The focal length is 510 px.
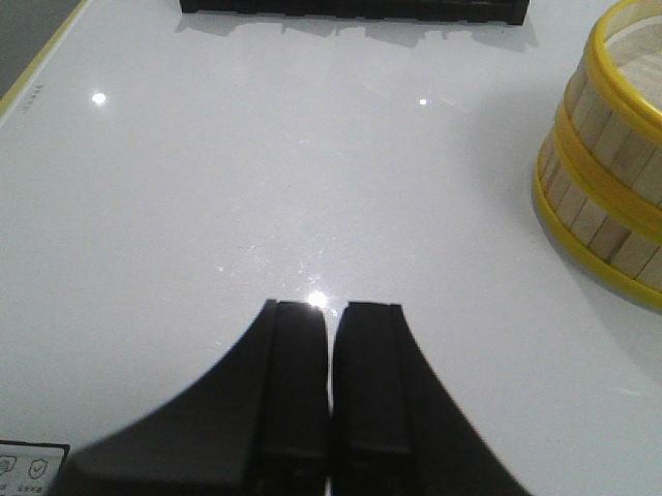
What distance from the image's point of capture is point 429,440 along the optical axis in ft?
0.244

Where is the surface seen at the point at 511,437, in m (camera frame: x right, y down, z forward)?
(0.104, 0.123, 0.295)

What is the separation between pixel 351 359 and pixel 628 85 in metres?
0.287

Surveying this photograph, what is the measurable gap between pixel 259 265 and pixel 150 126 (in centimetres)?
19.5

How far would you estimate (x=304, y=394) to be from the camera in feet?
0.276

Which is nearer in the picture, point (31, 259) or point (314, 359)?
point (314, 359)

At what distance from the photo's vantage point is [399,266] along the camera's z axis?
372mm

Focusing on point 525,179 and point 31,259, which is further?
point 525,179

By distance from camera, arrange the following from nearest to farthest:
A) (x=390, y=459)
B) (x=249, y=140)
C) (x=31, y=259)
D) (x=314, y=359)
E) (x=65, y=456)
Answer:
1. (x=390, y=459)
2. (x=314, y=359)
3. (x=65, y=456)
4. (x=31, y=259)
5. (x=249, y=140)

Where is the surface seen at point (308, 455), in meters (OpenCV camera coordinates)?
(-0.003, 0.033, 0.072)

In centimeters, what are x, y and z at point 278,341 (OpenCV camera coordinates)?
(-1.0, 2.2, 9.8)

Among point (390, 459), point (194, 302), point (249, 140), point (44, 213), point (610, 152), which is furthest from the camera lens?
point (249, 140)

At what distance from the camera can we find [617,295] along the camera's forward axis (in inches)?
14.07

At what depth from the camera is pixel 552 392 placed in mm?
313

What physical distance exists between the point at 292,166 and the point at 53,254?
19.6cm

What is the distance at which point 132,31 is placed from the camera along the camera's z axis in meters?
0.580

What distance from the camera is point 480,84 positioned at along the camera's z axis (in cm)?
51.9

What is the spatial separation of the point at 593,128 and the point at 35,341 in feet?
1.269

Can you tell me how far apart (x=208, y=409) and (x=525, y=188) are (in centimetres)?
39.6

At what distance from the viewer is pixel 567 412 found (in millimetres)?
305

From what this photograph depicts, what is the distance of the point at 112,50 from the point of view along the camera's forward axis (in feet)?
1.819

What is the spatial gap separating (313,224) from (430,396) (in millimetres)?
315

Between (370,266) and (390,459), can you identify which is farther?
(370,266)
